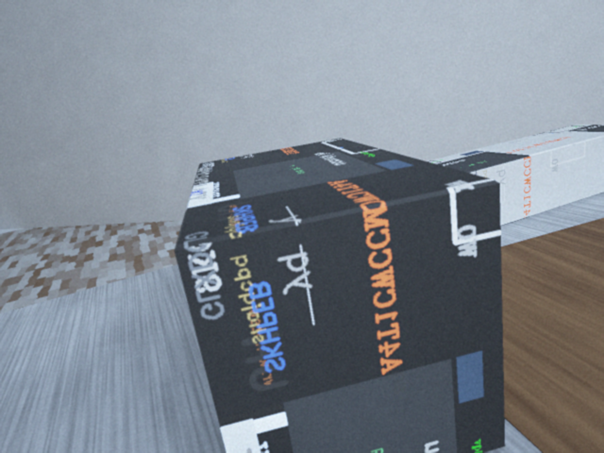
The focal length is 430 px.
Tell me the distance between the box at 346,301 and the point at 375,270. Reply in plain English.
It comes to 0.009 m.
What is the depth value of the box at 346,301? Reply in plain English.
The camera is 0.091 m from the box at 346,301.
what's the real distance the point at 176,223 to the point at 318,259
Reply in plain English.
About 3.303 m.
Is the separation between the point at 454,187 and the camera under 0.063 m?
no
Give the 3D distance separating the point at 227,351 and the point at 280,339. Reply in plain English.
Somewhere around 0.011 m.
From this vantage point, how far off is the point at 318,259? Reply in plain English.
Its depth is about 0.087 m.
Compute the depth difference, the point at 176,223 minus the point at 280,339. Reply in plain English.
The point at 176,223 is farther by 3.161 m.
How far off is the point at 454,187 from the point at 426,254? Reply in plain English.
About 0.015 m.
